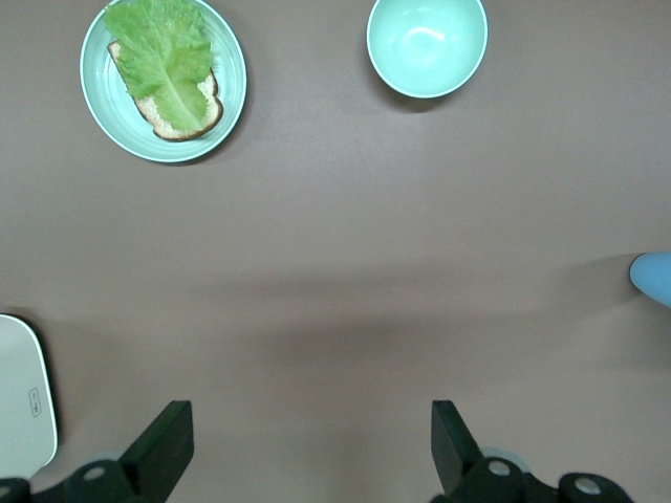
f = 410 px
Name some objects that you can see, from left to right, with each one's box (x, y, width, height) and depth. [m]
white plastic object: [0, 314, 58, 165]; 0.536 m
mint green plate: [80, 0, 166, 162]; 0.498 m
green lettuce leaf: [104, 0, 109, 130]; 0.471 m
bread slice: [108, 41, 115, 100]; 0.491 m
mint green bowl: [367, 0, 121, 99]; 0.495 m

